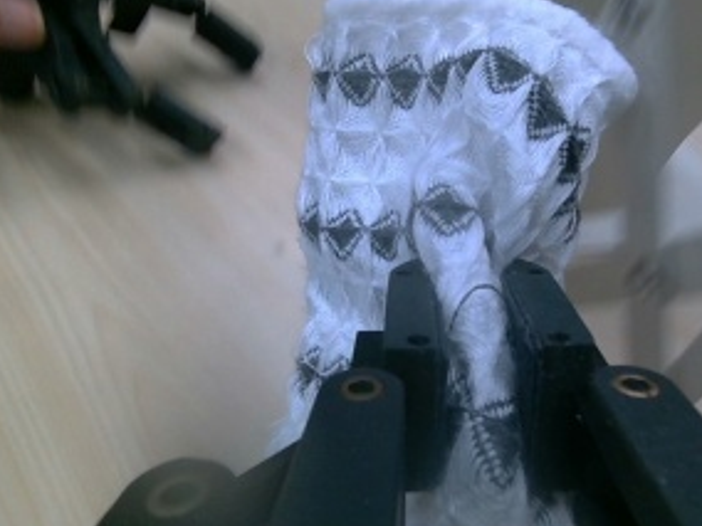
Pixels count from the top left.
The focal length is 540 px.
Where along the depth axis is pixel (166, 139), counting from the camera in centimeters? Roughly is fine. 29
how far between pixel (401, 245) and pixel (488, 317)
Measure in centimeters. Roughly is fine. 4
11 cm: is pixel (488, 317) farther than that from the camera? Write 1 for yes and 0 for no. 0
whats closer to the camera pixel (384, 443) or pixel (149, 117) pixel (384, 443)
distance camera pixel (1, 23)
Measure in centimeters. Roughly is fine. 26
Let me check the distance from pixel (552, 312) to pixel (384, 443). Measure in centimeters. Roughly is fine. 4
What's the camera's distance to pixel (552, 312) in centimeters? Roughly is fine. 8
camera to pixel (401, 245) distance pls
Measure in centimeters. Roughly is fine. 12
